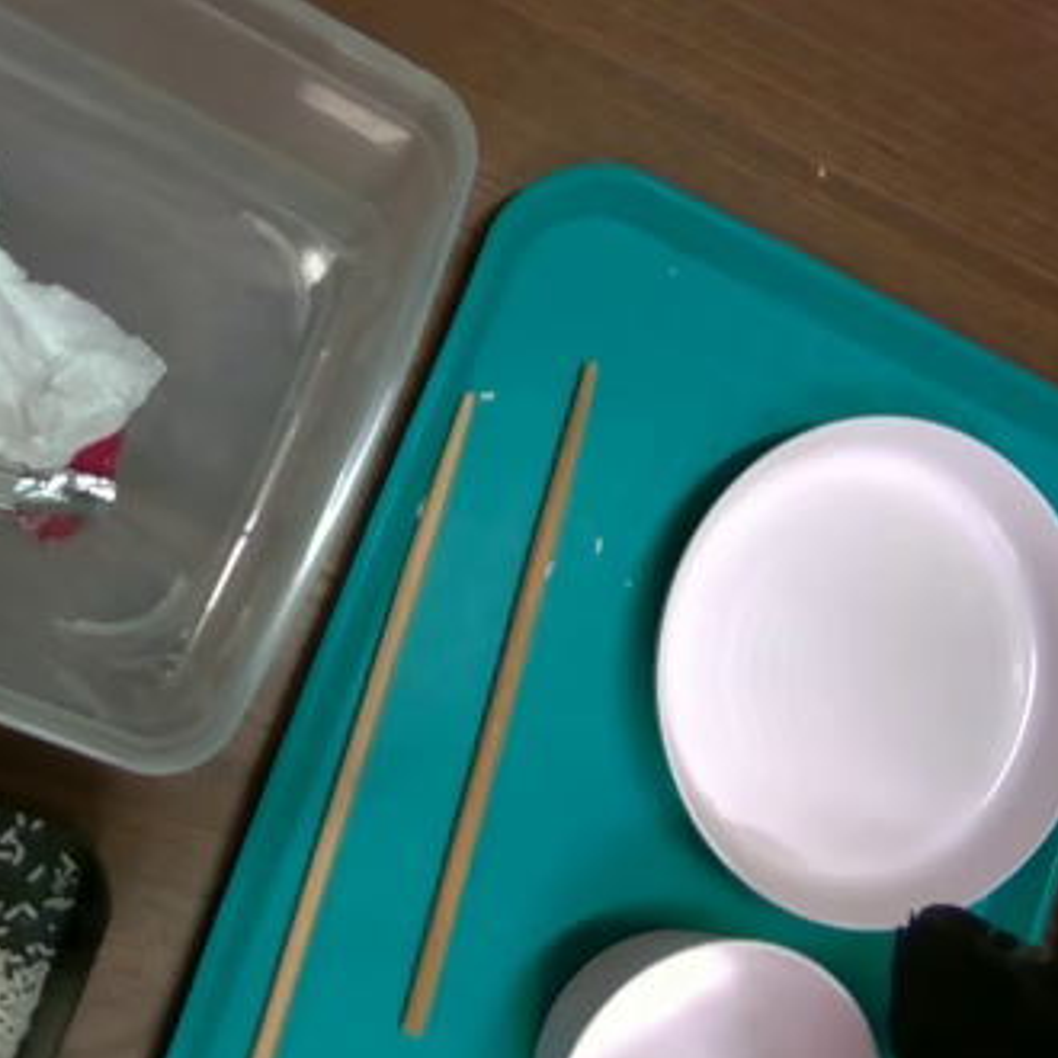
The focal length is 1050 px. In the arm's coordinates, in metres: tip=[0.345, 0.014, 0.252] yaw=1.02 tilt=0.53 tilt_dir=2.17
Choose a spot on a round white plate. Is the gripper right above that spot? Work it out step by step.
Round white plate: pixel (880, 674)
Going straight down, the gripper lands at: (221, 701)
Error right in the image ~ 0.248 m
Error up in the image ~ 0.005 m
Image right, in the arm's axes = (cos(yaw), sin(yaw)) = (cos(1.02), sin(1.02)) = (0.523, 0.852)
Image up, in the arm's axes = (-sin(yaw), cos(yaw)) = (-0.852, 0.523)
Move = error right * image right + error up * image up = 0.248 * (0.523, 0.852) + 0.005 * (-0.852, 0.523) = (0.125, 0.214) m
New position = tip + move = (0.345, 0.014) + (0.125, 0.214) = (0.470, 0.228) m
Length of the move = sqrt(0.125**2 + 0.214**2) = 0.248 m
Lined up (within 0.02 m)? 0.248 >= 0.02, so no
